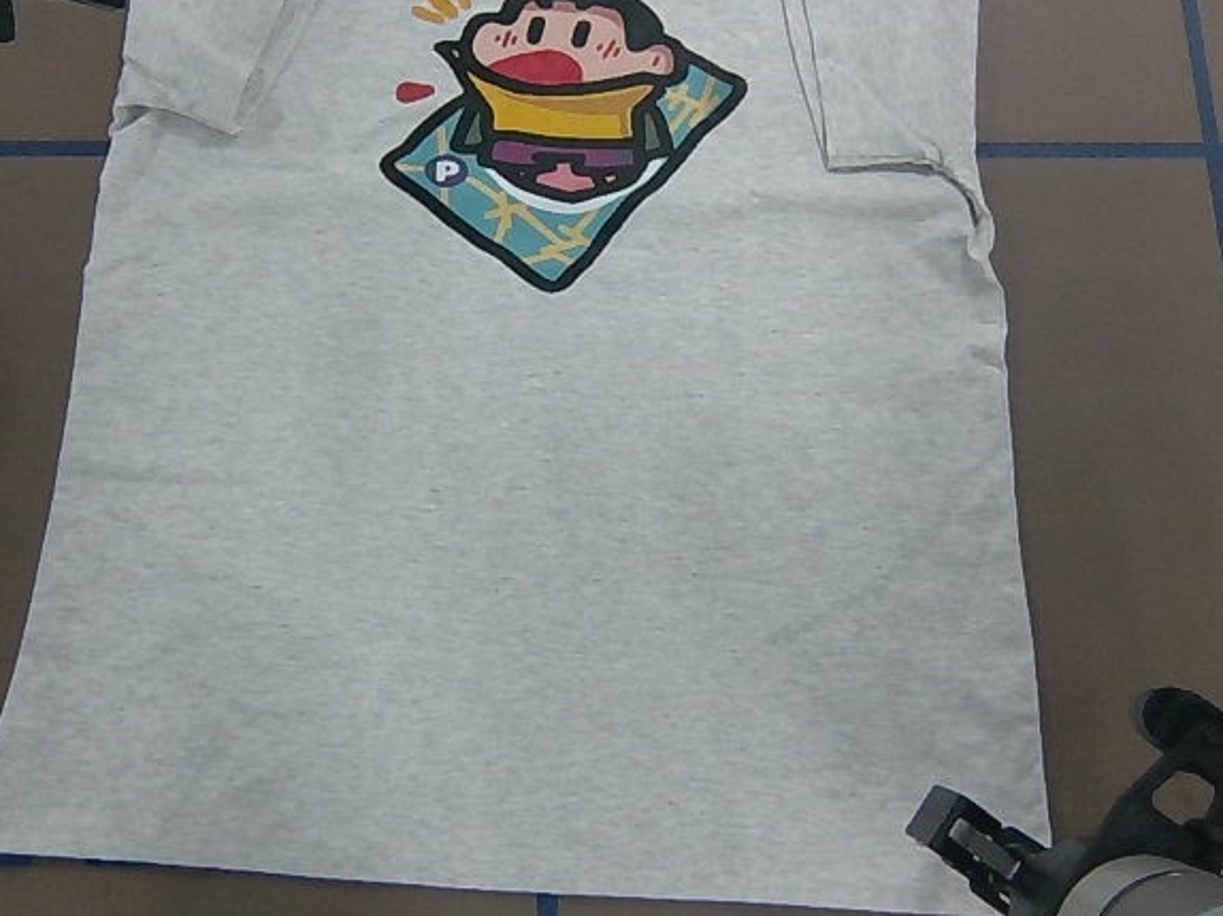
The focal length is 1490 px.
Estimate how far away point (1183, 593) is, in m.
0.811
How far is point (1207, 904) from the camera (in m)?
0.468
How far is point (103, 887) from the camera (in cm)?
75.1
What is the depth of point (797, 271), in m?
0.869
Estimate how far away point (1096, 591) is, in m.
0.813
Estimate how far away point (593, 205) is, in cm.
88.1
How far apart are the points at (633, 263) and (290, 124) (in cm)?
22.5
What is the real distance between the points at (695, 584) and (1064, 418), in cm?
23.3
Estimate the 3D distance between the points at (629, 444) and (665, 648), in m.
0.114
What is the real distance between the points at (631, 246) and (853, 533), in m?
0.207
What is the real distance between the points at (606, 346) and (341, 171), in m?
0.191
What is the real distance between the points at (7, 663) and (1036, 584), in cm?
55.2
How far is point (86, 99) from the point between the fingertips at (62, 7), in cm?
18.8
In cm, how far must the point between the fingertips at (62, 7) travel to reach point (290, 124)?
19.4
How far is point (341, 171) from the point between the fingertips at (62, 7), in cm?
20.5
